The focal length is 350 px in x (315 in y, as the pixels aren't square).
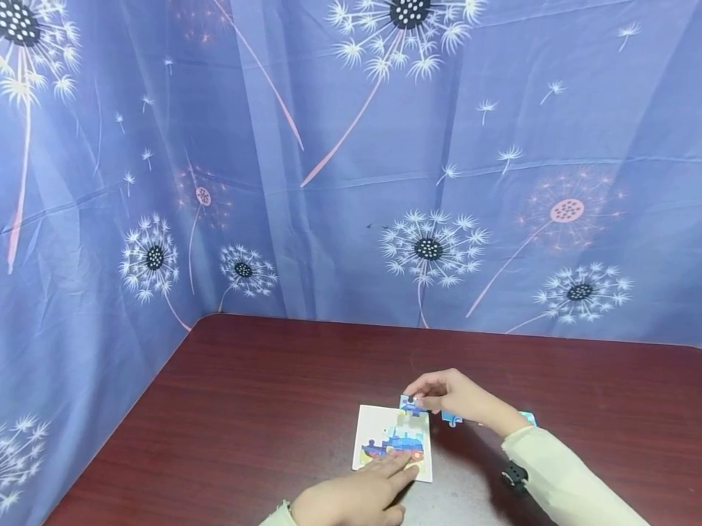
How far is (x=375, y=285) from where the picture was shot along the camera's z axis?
2.267 feet

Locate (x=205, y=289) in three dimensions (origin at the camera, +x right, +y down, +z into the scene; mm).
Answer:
(-335, 68, 774)

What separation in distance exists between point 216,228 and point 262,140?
0.780ft

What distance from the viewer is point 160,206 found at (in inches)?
24.08

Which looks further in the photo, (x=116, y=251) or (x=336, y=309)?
(x=336, y=309)

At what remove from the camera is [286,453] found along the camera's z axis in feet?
1.693

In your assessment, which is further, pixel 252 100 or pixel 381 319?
pixel 381 319

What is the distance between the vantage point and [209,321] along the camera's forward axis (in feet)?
2.606

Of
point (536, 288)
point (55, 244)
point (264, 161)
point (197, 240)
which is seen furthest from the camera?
point (197, 240)

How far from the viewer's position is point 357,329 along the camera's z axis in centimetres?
76.6

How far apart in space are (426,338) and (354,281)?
0.202 meters

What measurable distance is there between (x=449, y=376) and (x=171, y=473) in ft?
1.432

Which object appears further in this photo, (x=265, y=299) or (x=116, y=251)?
(x=265, y=299)

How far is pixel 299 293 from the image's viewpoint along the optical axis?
2.395 feet

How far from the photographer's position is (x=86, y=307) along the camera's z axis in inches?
17.45

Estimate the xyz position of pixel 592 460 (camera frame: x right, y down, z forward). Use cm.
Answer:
(32.3, 29.7, 50.3)

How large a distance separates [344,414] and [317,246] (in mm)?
321

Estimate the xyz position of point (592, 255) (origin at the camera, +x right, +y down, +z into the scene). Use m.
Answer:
(0.381, -0.014, 0.593)

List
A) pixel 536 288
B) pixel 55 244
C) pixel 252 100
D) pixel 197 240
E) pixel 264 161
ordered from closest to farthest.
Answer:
pixel 55 244 < pixel 252 100 < pixel 264 161 < pixel 536 288 < pixel 197 240

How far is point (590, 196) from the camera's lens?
1.768ft

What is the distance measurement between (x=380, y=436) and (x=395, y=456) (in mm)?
41

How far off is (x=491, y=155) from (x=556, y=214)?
0.153 meters

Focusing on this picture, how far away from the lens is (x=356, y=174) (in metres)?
0.546
